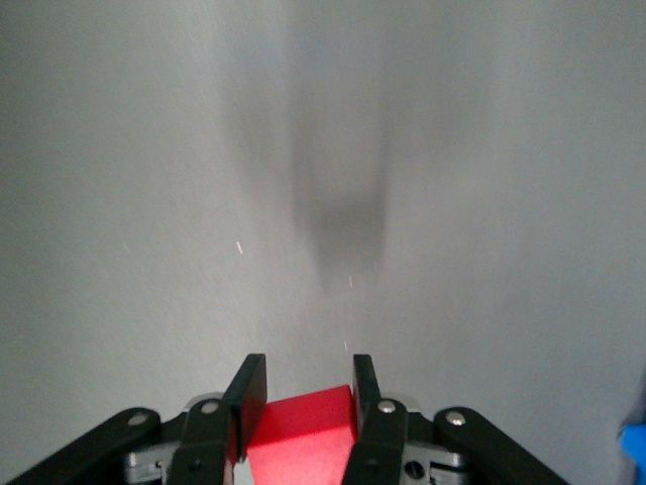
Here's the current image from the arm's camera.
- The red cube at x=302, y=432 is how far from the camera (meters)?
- about 0.13 m
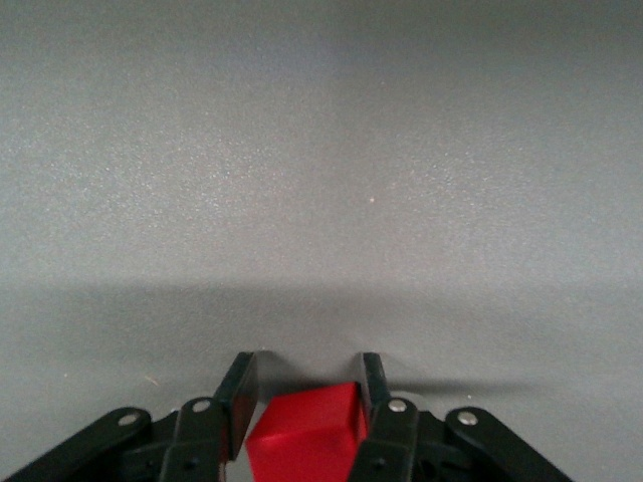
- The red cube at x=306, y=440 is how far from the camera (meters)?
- about 0.12 m
